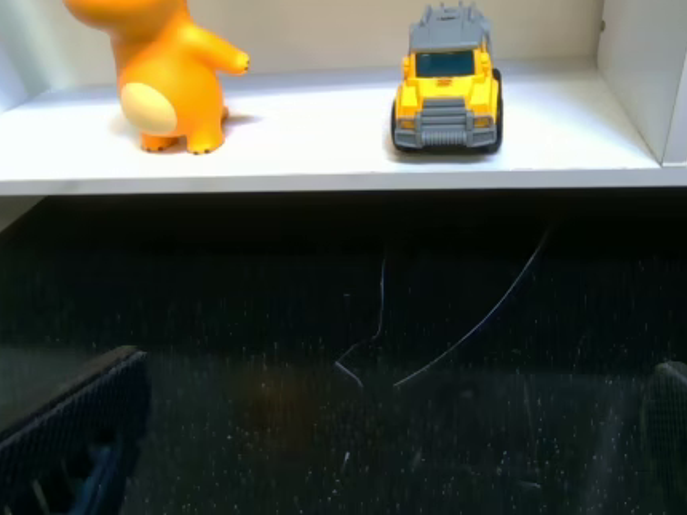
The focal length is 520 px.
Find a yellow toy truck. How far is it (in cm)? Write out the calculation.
Position in the image: (448, 106)
Edges: (446, 147), (448, 6)
Size in pixels = sqrt((448 - 446)^2 + (147 - 6)^2) = 141 px
True size: about 8.2 cm
Depth = focal length * true size / size in pixels = 520 * 8.2 / 141 = 30.2 cm
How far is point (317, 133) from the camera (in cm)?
36.1
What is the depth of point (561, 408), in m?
0.266
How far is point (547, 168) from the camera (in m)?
0.288
